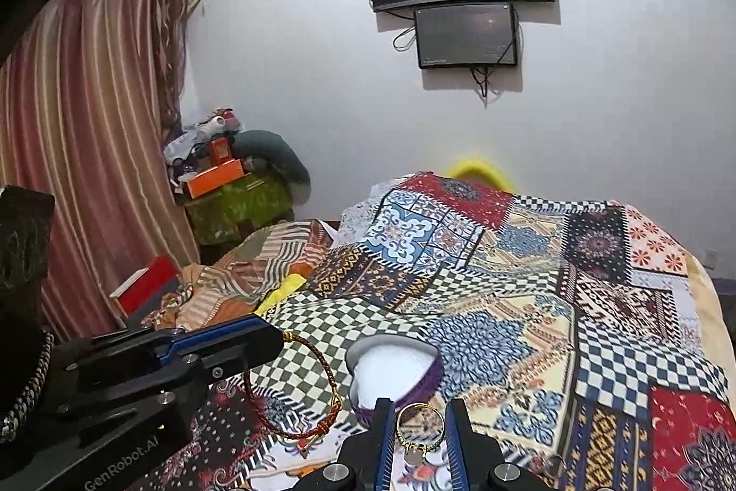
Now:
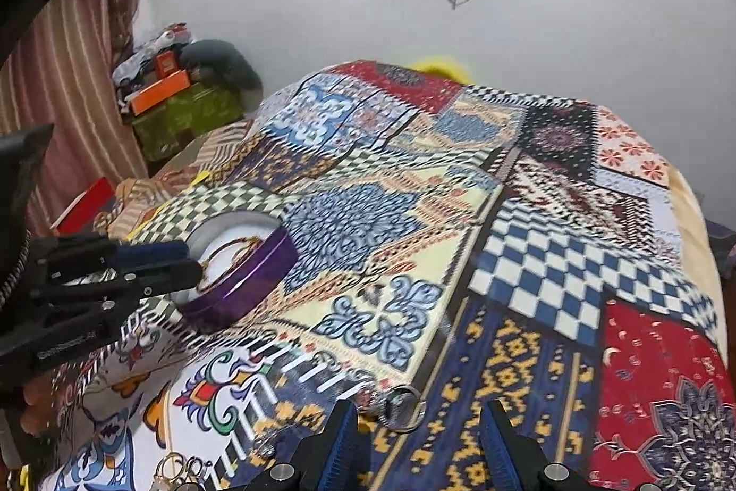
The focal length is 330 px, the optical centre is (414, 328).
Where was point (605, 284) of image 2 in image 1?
[649, 377]
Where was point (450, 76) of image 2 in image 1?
[487, 174]
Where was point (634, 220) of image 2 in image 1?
[663, 312]
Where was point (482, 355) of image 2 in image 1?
[587, 432]
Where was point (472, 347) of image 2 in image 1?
[582, 428]
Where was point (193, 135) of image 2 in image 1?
[253, 227]
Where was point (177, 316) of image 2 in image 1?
[341, 416]
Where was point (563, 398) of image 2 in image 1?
[632, 451]
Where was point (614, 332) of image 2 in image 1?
[657, 408]
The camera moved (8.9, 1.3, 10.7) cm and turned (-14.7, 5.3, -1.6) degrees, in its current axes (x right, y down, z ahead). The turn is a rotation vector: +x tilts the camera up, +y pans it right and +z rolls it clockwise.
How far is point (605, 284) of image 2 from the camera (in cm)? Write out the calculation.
In image 1: (649, 377)
Lens distortion: too large to triangulate
Depth ≈ 19.7 cm
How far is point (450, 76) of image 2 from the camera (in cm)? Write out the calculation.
In image 1: (487, 174)
Lens distortion: too large to triangulate
Depth ≈ 101.0 cm
